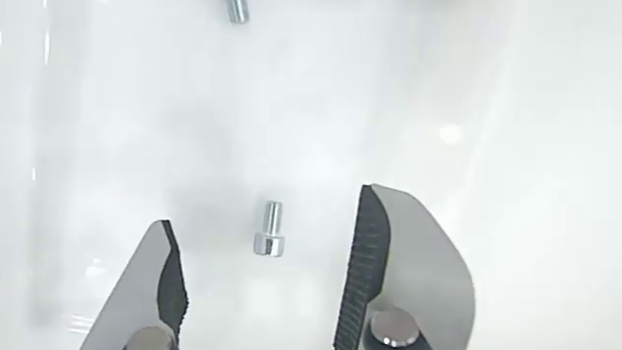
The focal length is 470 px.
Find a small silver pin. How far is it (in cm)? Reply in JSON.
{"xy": [267, 230], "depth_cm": 20.0}
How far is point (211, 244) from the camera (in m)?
0.200
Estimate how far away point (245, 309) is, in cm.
21.0
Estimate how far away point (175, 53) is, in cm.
17.6
